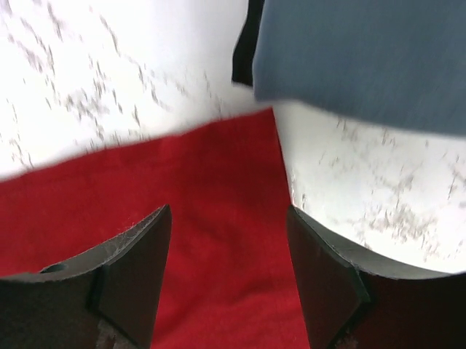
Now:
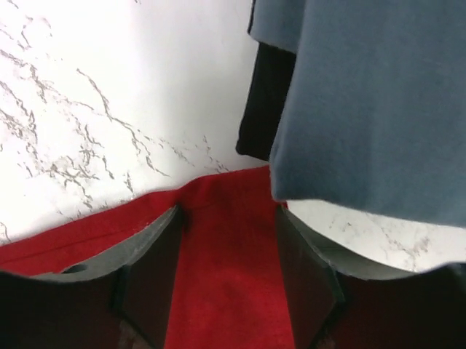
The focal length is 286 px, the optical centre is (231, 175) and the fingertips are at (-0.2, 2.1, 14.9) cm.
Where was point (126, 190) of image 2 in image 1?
[133, 122]
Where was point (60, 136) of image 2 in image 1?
[75, 71]
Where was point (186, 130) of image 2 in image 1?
[188, 66]
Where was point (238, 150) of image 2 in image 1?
[232, 79]
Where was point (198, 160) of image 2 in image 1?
[199, 94]
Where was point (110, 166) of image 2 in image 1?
[119, 99]
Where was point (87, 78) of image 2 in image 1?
[98, 15]
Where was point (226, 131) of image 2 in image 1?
[223, 67]
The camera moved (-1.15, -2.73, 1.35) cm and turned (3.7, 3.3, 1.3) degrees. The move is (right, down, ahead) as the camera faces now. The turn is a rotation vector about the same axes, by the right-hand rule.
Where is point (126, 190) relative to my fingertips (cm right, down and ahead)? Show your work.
Match in image 1: (133, 122)
Lens distortion: small
Corrected for the turn = (133, 122) rotated by (-3.7, -3.3, -1.3) degrees = (114, 142)
Disparity in y = 142 - 190 = -48 px
Pixels from centre = 142 - 175 = -33 px
Depth = (focal length * move down - pixels from centre * move ahead) / disparity = (286 * (-2.73) - (-33) * 1.35) / (-48) = (-780.78 - (-44.55)) / (-48) = -736.23 / (-48) = 15.3 cm
Right of the camera = (x - centre x) * depth / focal length = (126 - 231) * 15.3 / 286 = -5.6 cm
Down from the camera = (y - centre y) * depth / focal length = (190 - 175) * 15.3 / 286 = 0.8 cm
From the fingertips = (right, down, depth) - fingertips = (-5.6, 0.8, 15.3) - (-0.2, 2.1, 14.9) = (-5.4, -1.3, 0.4) cm
Between the fingers? no
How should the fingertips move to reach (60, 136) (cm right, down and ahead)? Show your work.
Match in image 1: (75, 71)
Lens distortion: small
Corrected for the turn = (75, 71) rotated by (-3.7, -3.3, -1.3) degrees = (54, 92)
Disparity in y = 92 - 136 = -44 px
Pixels from centre = 92 - 175 = -83 px
Depth = (focal length * move down - pixels from centre * move ahead) / disparity = (286 * (-2.73) - (-83) * 1.35) / (-44) = (-780.78 - (-112.05)) / (-44) = -668.73 / (-44) = 15.2 cm
Right of the camera = (x - centre x) * depth / focal length = (60 - 231) * 15.2 / 286 = -9.1 cm
Down from the camera = (y - centre y) * depth / focal length = (136 - 175) * 15.2 / 286 = -2.1 cm
From the fingertips = (right, down, depth) - fingertips = (-9.1, -2.1, 15.2) - (-0.2, 2.1, 14.9) = (-8.9, -4.2, 0.3) cm
Between the fingers? no
